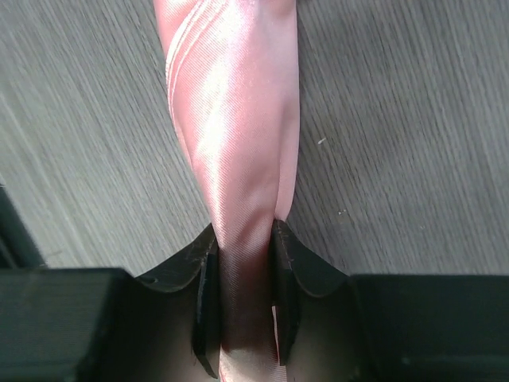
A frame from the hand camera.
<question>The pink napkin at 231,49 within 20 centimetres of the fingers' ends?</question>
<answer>yes</answer>
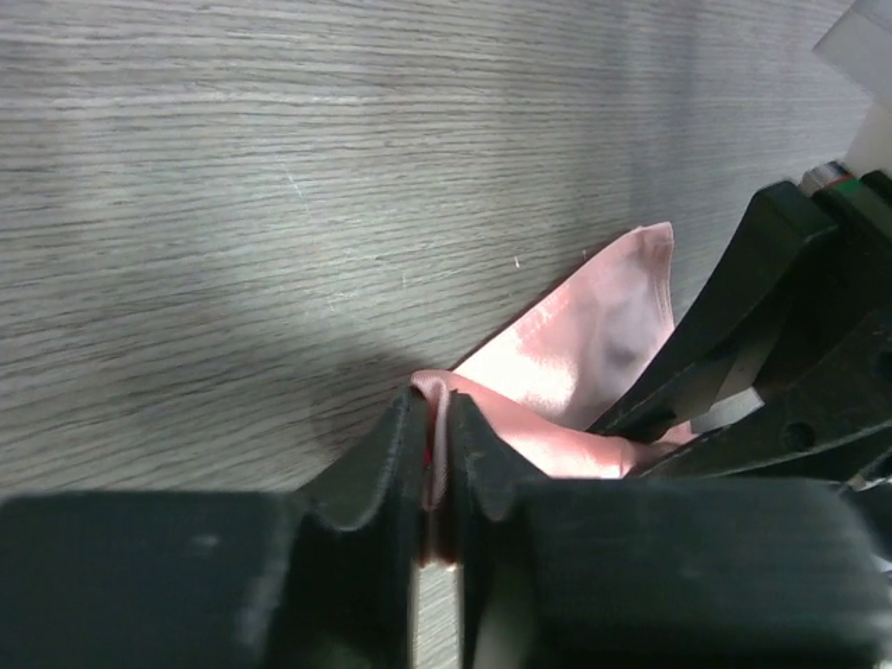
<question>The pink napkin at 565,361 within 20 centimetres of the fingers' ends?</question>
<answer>yes</answer>
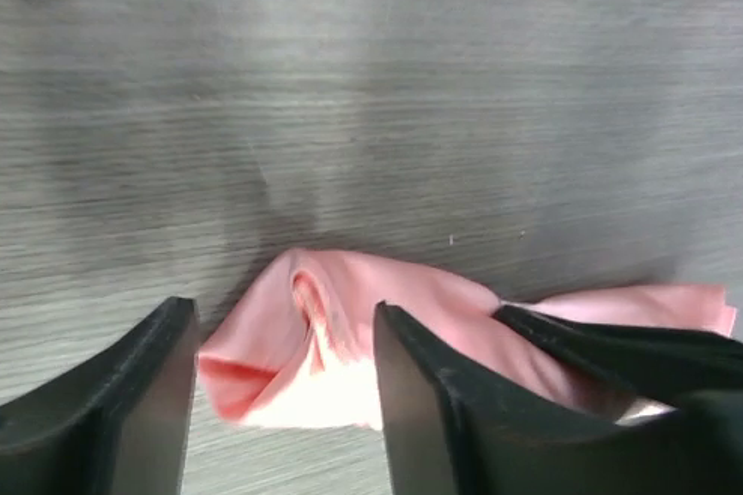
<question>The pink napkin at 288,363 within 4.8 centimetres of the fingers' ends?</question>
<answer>yes</answer>
